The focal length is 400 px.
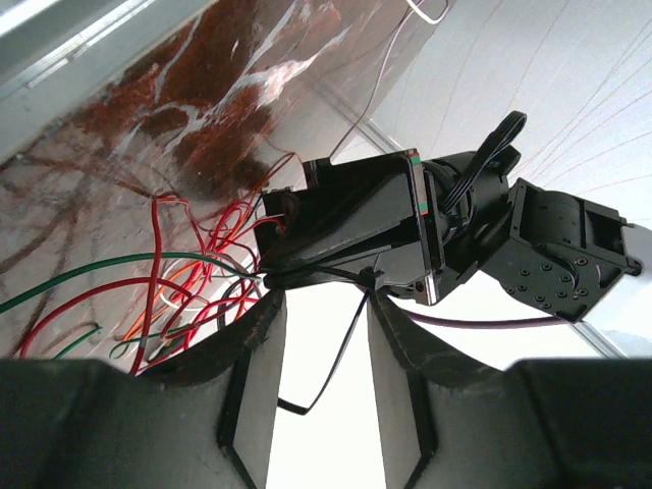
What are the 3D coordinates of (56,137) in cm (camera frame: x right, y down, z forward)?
(-4.7, -1.9, 6.8)

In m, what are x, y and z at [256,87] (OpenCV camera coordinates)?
(-0.023, -0.050, 0.125)

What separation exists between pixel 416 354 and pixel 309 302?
66.3 cm

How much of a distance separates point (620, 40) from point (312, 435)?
0.72 m

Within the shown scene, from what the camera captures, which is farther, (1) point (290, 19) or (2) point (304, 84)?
(2) point (304, 84)

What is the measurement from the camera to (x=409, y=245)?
19.0 cm

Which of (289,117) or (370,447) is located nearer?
(289,117)

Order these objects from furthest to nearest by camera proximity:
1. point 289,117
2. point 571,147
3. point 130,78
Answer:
point 571,147 > point 289,117 > point 130,78

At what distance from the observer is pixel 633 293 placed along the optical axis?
0.24 meters

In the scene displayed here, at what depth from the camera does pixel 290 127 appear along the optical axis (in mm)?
219

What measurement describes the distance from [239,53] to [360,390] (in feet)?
2.34

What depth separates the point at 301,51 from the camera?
0.14 meters

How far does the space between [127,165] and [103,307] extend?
98 millimetres

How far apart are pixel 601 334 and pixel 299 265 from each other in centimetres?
88.2

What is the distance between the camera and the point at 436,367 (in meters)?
0.07

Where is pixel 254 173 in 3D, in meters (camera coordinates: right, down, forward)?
(-0.042, -0.042, 0.226)

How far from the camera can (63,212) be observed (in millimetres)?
88

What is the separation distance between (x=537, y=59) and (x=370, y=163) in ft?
1.52

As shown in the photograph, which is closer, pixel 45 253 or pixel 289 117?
pixel 45 253

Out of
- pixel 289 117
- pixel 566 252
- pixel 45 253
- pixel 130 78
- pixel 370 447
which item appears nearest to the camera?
pixel 130 78

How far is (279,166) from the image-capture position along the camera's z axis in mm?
281

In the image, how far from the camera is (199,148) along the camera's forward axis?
0.407 feet

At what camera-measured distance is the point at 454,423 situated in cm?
4.8
